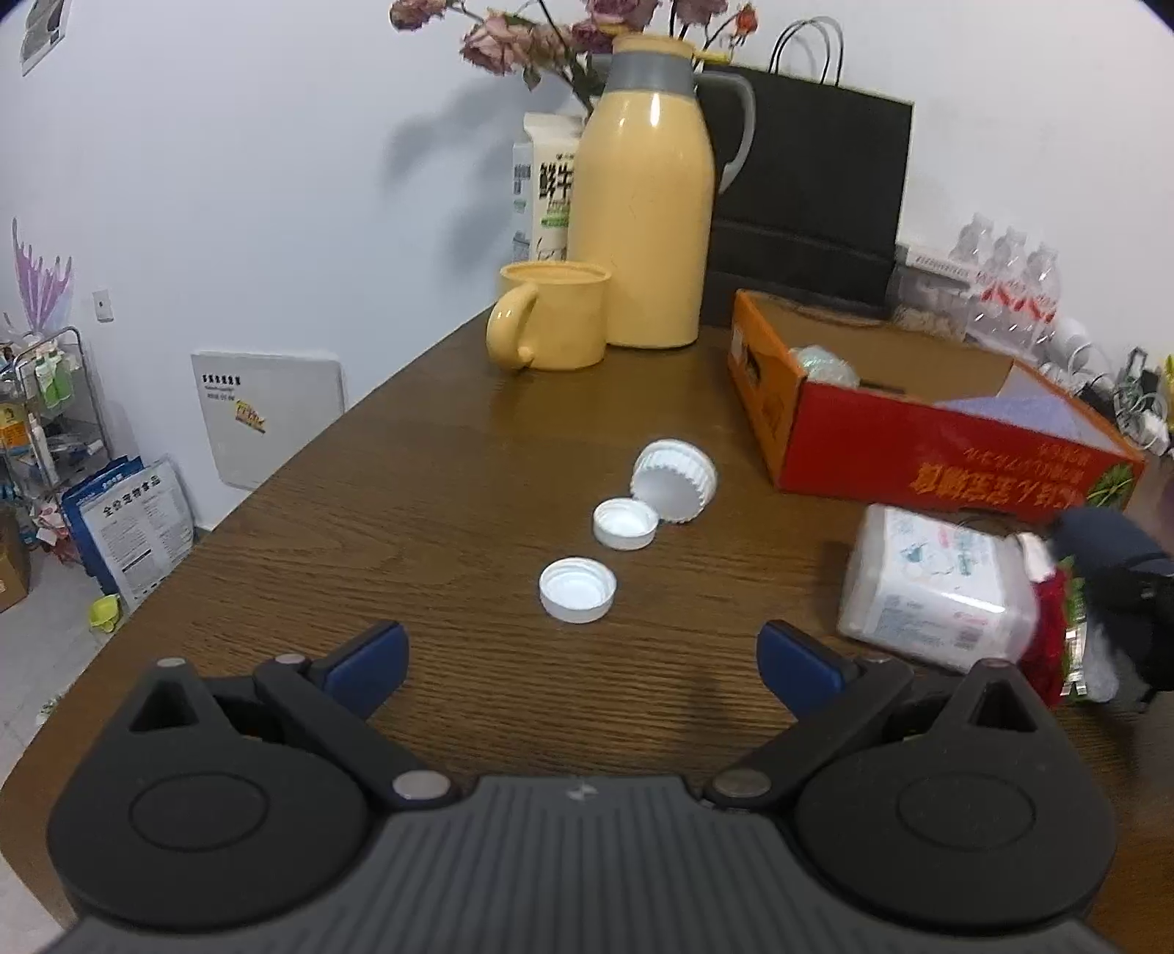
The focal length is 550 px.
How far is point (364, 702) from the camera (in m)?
0.108
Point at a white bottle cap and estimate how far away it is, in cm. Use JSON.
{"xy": [577, 588], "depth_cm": 21.7}
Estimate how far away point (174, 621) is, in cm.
18.7
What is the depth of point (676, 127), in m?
0.411
